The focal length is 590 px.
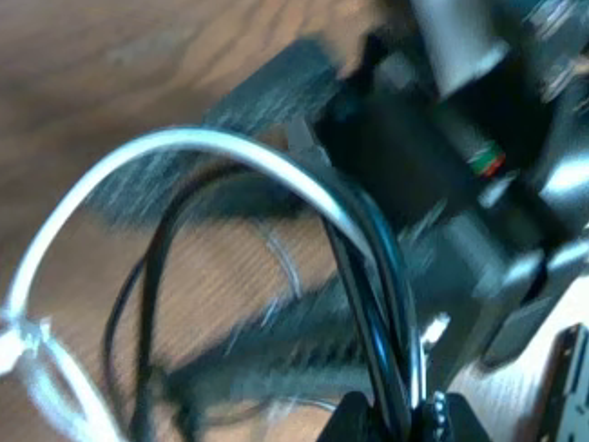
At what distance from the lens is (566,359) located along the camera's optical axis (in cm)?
51.0

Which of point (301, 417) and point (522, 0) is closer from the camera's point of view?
point (522, 0)

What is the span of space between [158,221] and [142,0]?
343mm

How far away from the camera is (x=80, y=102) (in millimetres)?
399

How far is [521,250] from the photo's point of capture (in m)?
0.130

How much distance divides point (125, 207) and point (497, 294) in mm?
104

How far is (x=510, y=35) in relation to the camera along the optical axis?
0.356ft

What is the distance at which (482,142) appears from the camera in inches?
5.98

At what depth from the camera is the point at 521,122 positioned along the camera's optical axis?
147mm

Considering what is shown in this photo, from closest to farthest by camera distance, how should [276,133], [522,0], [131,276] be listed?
[522,0], [276,133], [131,276]

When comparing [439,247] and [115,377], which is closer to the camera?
[439,247]

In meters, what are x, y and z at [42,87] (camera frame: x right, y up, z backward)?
(-0.149, 0.081, -0.390)

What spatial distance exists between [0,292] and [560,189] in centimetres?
27.7

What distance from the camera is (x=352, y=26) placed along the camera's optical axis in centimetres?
62.0

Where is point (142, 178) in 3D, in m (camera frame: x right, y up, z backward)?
(-0.040, 0.012, -0.170)

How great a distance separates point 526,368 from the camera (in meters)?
0.497

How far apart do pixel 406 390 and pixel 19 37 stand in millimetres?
387

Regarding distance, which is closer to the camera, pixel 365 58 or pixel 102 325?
pixel 365 58

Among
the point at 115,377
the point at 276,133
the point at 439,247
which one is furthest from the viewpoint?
the point at 115,377

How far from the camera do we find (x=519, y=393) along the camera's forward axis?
1.560ft

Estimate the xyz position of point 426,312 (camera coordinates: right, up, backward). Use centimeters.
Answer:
(2.9, -2.0, -12.6)

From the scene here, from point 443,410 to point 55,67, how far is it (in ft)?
1.254

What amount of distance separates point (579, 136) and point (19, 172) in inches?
11.97
